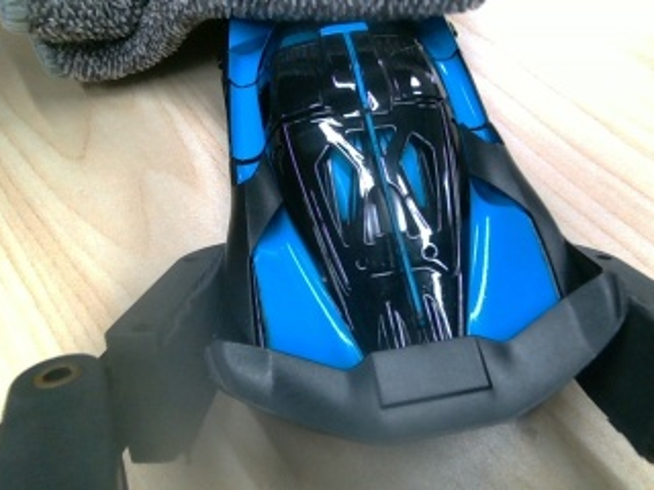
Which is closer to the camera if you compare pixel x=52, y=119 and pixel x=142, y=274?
pixel x=142, y=274
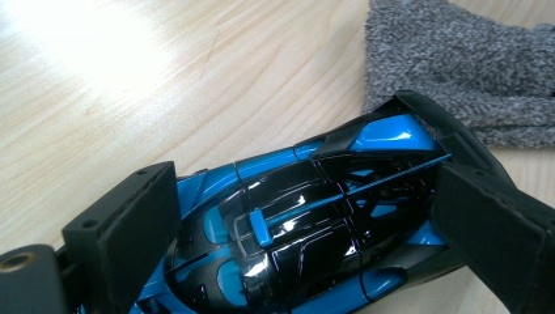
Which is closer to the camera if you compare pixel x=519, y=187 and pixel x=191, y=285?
pixel x=191, y=285
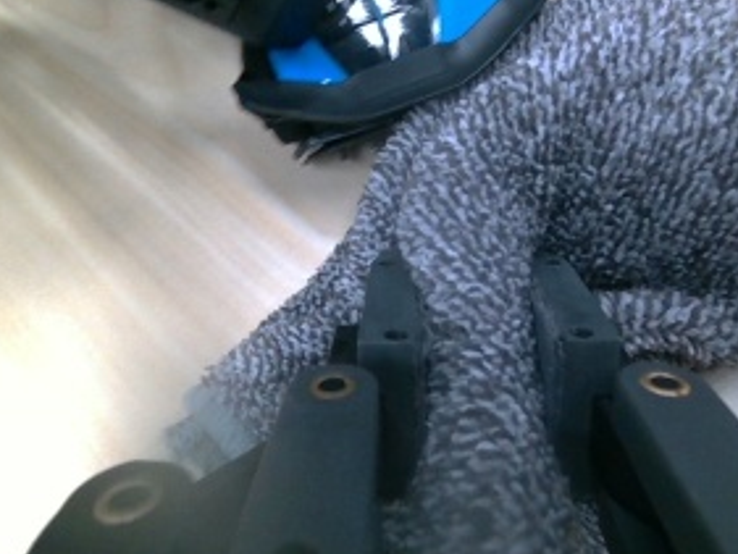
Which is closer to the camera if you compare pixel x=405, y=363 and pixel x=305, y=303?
pixel x=405, y=363
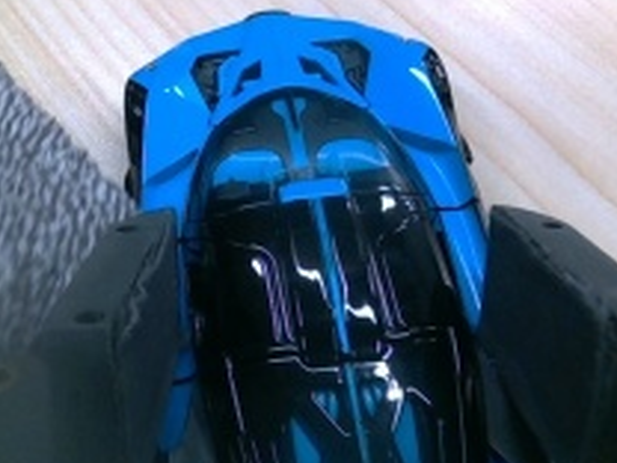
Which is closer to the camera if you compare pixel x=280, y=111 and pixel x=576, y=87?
pixel x=280, y=111
